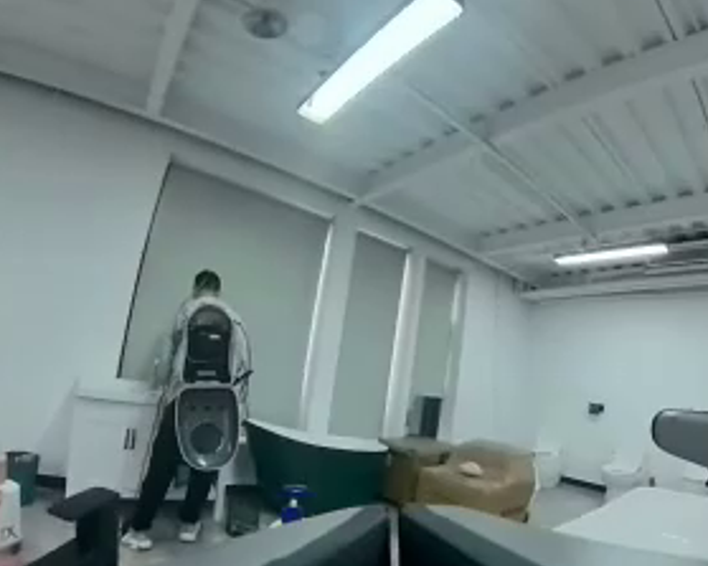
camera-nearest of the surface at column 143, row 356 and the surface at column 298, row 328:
the surface at column 143, row 356
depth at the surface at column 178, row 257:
290 cm
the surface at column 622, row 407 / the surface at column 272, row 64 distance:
485 cm
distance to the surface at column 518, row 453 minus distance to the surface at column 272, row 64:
44 cm
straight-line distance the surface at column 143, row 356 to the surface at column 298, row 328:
132 cm
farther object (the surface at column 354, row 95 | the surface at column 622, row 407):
the surface at column 622, row 407
